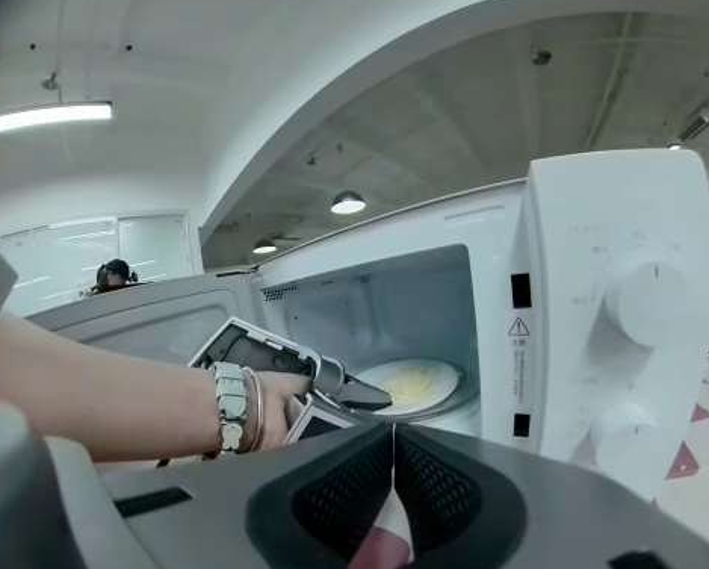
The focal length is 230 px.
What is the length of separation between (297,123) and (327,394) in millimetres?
1844

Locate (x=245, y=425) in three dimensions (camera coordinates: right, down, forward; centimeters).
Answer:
(-7.0, 8.4, 12.1)

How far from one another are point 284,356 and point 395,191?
228.87 inches

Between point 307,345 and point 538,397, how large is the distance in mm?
350

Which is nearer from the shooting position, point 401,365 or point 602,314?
point 602,314

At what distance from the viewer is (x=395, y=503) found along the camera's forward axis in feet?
0.49

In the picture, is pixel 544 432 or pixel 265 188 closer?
pixel 544 432

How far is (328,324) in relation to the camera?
1.434ft

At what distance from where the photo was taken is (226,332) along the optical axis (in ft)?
0.59

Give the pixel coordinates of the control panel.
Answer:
(623,341)

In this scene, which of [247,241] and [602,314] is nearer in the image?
[602,314]

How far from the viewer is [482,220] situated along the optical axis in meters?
0.13

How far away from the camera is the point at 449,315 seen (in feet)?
1.32

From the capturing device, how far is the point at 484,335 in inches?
5.44

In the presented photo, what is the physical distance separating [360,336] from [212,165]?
3265 mm

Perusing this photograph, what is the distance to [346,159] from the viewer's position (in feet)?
13.09

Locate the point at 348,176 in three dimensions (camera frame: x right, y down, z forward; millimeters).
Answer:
(-167, -2207, 4566)

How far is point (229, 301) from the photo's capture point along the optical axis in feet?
0.96
